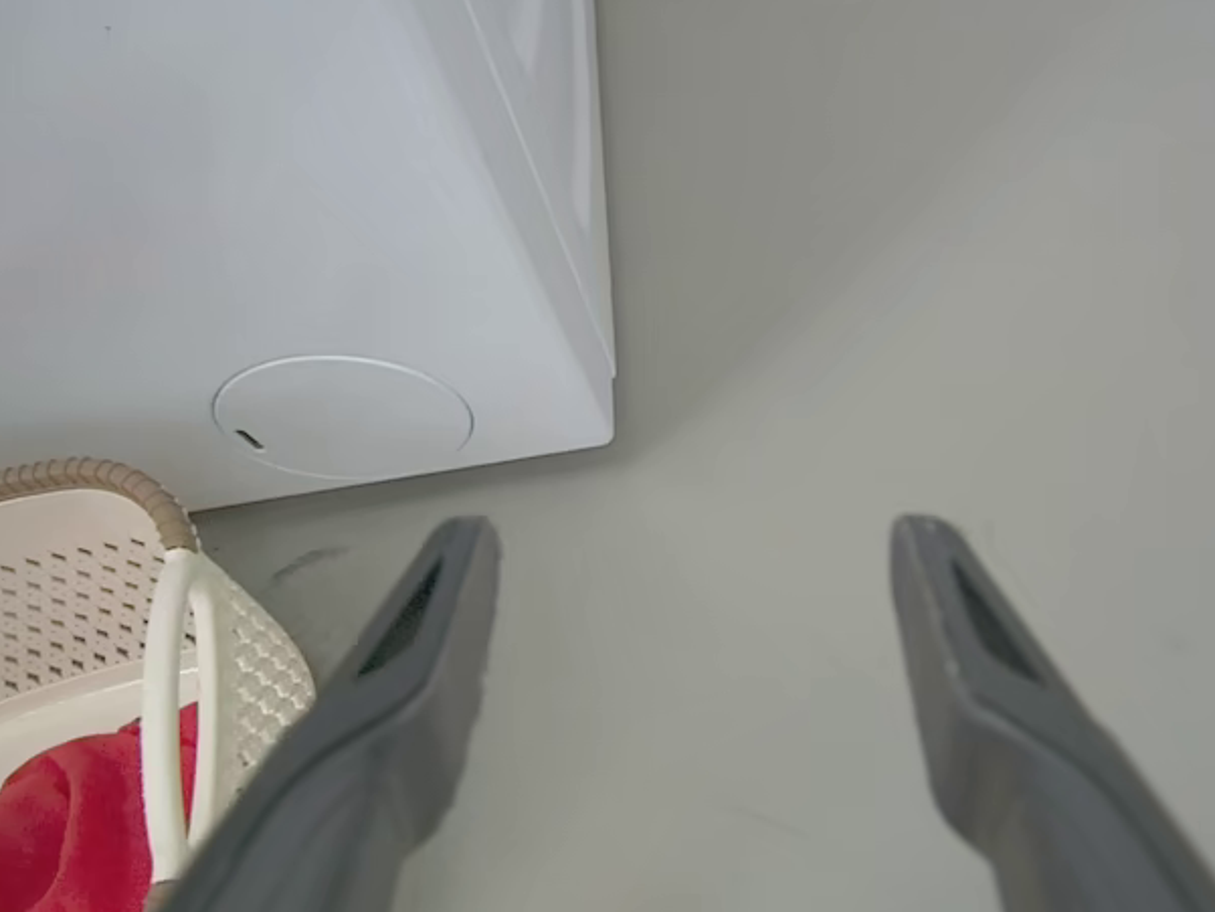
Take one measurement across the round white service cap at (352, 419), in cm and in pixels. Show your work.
Real span ~ 11.5 cm
Endpoints: (213, 419), (472, 419)
Span in the image = 472 - 213 = 259 px
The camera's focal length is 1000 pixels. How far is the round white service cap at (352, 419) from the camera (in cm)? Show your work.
Distance from the camera = focal length * real span / span in the image = 1000 * 11.5 / 259 = 44.4 cm
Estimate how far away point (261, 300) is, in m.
0.38
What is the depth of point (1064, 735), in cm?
8.3
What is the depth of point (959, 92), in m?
0.60
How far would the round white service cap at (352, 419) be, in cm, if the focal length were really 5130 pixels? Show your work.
Distance from the camera = focal length * real span / span in the image = 5130 * 11.5 / 259 = 227.8 cm
